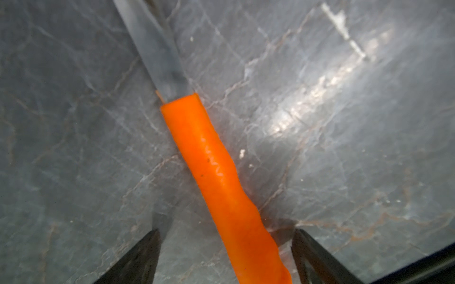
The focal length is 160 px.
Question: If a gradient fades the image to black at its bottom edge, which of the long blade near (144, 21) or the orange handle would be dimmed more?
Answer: The orange handle

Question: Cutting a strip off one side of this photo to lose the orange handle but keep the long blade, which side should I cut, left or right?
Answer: Right

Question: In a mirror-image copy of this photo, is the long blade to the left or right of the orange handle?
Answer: Right

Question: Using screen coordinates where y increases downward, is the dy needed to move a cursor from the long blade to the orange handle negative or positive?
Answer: Positive

